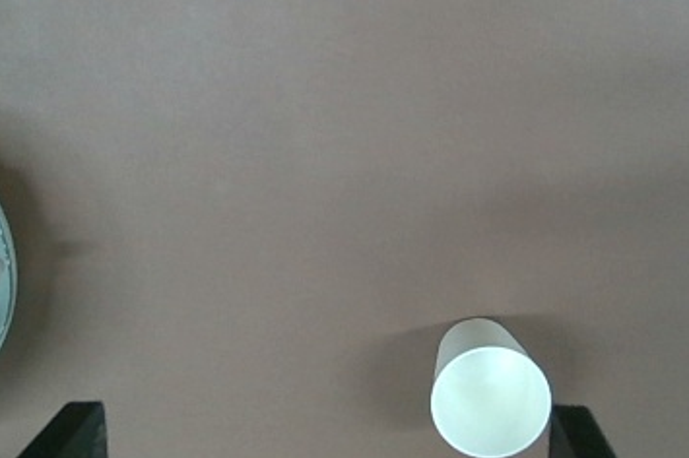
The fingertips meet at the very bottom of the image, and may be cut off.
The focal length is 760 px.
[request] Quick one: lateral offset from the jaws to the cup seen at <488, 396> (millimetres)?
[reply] About 82 mm right.
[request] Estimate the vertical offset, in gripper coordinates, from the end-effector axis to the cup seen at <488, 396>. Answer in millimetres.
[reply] It's 116 mm down.
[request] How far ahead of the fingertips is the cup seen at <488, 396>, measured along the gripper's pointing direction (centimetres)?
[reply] It's 30.8 cm.
